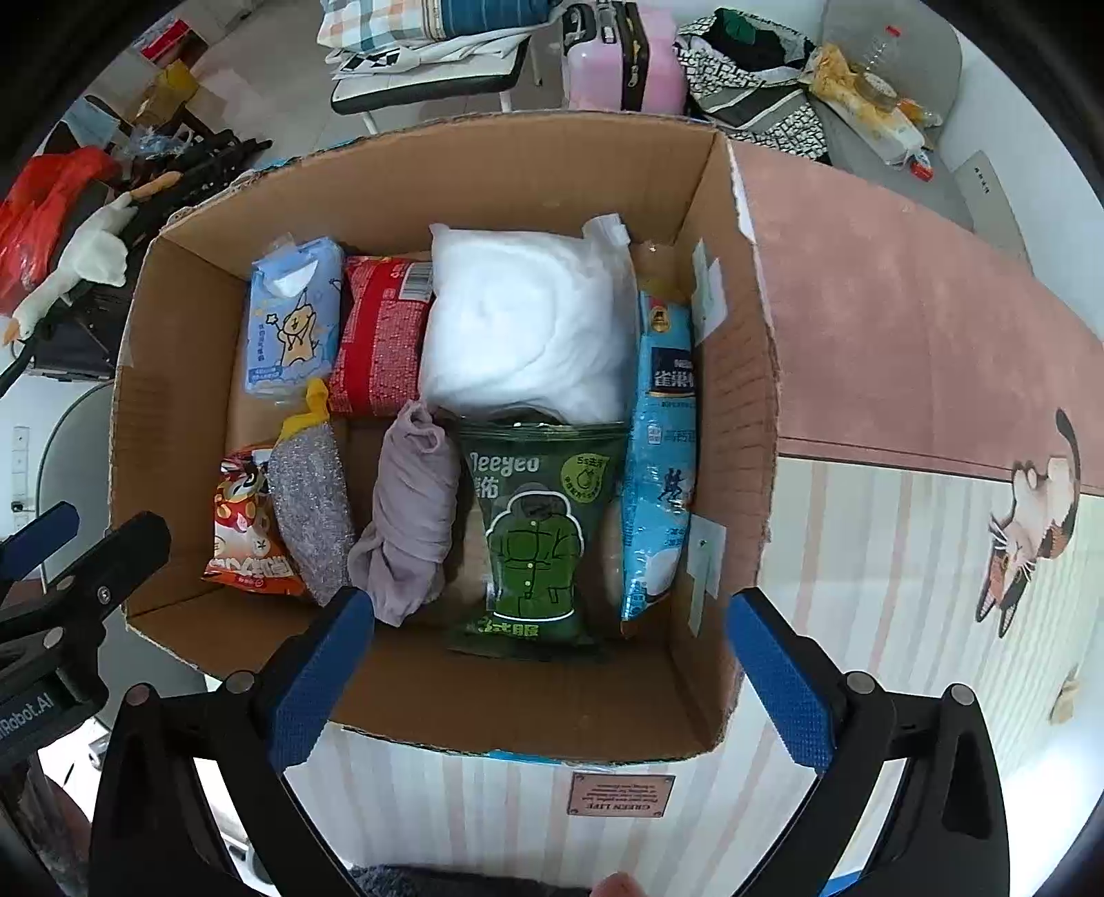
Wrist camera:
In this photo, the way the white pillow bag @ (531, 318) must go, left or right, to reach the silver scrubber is left.
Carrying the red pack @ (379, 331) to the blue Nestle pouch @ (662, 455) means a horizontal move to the right in the frame.
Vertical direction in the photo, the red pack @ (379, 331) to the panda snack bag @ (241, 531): down.
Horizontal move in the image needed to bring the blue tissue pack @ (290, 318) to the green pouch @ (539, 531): right.
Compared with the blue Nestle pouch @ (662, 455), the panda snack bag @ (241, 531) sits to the left in the photo.
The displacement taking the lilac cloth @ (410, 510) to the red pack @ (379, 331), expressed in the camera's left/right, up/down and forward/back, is 0.9 inches left, 3.7 inches up and 0.4 inches forward.
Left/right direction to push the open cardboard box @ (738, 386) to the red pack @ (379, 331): left.
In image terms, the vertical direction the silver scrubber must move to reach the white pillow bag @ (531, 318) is up.
